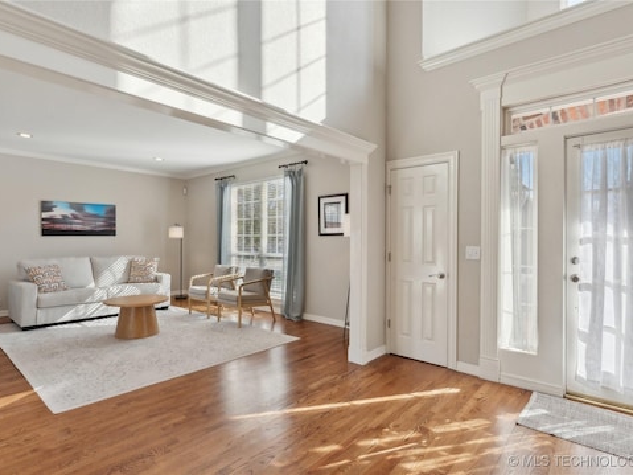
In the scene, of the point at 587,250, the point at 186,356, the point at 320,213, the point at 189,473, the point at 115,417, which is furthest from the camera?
the point at 320,213

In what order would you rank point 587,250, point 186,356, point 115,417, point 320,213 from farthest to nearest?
1. point 320,213
2. point 186,356
3. point 587,250
4. point 115,417

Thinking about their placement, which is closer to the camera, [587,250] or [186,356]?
[587,250]

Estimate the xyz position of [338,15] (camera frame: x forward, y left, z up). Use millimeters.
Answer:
(3626, -205, 2148)

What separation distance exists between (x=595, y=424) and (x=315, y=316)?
348 cm

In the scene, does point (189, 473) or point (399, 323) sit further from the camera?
point (399, 323)

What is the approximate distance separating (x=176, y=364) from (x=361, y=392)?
1773 millimetres

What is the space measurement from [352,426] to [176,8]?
291 cm

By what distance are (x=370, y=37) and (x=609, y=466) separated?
3951mm

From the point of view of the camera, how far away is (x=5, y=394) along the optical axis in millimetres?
2726

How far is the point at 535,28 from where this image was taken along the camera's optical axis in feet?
10.5

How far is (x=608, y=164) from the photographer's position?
2930 millimetres

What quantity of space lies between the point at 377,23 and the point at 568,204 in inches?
103

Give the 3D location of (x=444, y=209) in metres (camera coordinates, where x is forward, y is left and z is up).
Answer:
(3.69, -1.22, 0.27)

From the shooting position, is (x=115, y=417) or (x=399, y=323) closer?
(x=115, y=417)

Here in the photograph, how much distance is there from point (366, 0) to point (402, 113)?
4.05 feet

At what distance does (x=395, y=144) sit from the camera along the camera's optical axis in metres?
4.01

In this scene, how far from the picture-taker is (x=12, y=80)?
295 centimetres

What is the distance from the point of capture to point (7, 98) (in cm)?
334

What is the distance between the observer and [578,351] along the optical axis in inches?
121

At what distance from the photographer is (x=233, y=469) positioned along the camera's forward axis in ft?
6.57

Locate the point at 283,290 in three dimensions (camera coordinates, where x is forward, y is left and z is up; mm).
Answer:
(5874, 542, -840)

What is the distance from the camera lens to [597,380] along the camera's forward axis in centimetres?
298
